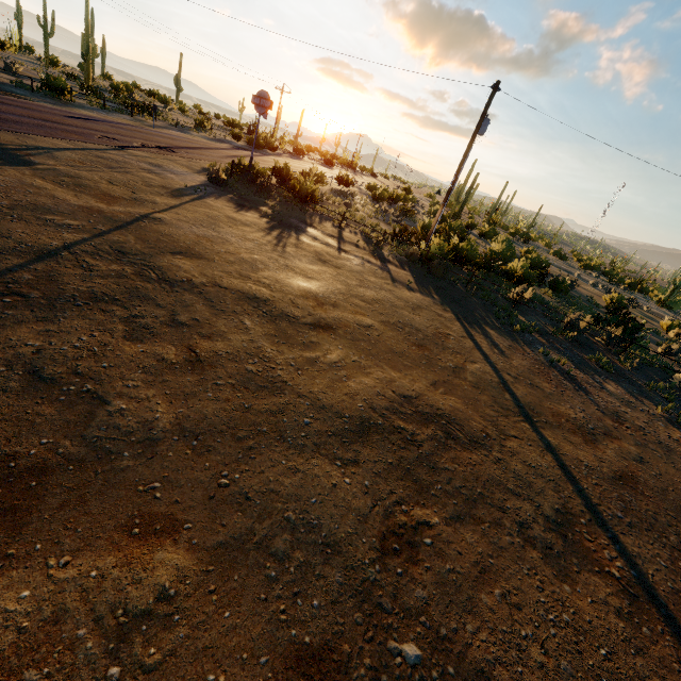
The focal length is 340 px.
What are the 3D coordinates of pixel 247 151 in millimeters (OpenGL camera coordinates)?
(-10160, 20610, -37156)

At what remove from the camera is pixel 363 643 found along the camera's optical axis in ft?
10.3

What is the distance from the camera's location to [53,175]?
10.4 metres

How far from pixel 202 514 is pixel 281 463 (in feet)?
3.68

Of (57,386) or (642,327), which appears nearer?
(57,386)

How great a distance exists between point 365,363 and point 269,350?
6.88ft

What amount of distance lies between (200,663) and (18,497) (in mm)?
2292

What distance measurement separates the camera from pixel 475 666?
3295 mm

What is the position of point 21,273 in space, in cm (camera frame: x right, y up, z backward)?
(-559, 117, -597)

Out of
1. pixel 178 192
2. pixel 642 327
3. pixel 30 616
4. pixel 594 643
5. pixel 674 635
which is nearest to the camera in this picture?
pixel 30 616

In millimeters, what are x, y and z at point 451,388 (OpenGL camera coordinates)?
(2532, -1103, -7754)

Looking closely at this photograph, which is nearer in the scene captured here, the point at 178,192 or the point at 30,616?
the point at 30,616

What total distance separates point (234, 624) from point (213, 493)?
1.29 m

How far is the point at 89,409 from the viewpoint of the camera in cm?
426

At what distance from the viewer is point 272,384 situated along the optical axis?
5.79 meters

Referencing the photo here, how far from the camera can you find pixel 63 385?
4406 mm

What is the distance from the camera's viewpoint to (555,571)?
452 cm

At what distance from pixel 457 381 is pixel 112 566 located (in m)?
7.10

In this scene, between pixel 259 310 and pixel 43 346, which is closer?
pixel 43 346

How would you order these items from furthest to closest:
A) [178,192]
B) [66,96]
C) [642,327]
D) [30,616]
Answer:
[66,96]
[642,327]
[178,192]
[30,616]

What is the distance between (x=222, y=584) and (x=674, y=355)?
85.2 ft

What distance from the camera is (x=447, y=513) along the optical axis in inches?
187

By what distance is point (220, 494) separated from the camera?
3.91 m
